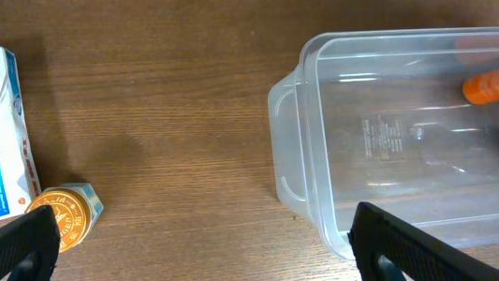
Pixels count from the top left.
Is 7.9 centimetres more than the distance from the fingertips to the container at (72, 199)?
No

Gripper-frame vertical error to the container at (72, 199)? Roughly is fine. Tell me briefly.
The gripper should go 6 centimetres down.

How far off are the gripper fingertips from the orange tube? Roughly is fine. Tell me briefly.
It measures 32 centimetres.

